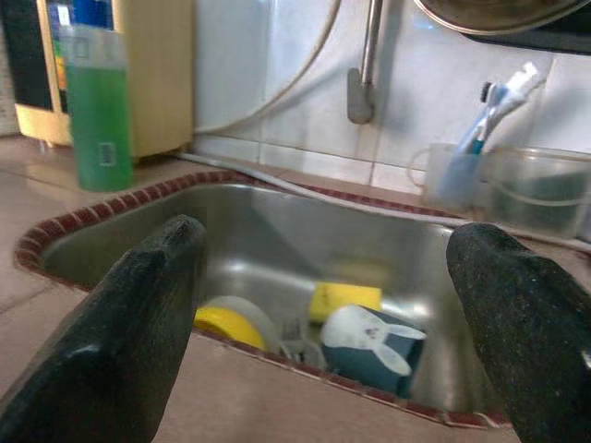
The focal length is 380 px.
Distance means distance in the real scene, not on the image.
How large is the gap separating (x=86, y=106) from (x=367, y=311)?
36.5 centimetres

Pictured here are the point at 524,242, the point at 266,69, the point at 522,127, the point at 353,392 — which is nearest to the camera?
the point at 353,392

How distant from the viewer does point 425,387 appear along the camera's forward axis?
1.261ft

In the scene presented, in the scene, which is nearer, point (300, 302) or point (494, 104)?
point (494, 104)

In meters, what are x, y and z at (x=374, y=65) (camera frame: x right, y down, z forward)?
(0.113, -0.207, 0.512)

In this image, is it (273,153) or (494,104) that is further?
(273,153)

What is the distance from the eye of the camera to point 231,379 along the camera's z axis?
0.601 ft

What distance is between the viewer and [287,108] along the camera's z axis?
0.571m

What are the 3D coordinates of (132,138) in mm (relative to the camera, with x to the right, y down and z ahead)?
(-204, -98, 475)

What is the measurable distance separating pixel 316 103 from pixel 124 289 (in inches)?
20.72

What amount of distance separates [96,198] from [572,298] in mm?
424

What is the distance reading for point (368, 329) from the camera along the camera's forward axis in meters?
0.375

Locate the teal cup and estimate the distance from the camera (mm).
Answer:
(368, 336), 370 mm

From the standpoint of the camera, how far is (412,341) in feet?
1.174

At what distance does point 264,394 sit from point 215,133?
0.512m

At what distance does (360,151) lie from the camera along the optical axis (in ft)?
1.818

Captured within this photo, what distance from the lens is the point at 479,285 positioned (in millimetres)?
85

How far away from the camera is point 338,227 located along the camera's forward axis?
50.4 centimetres
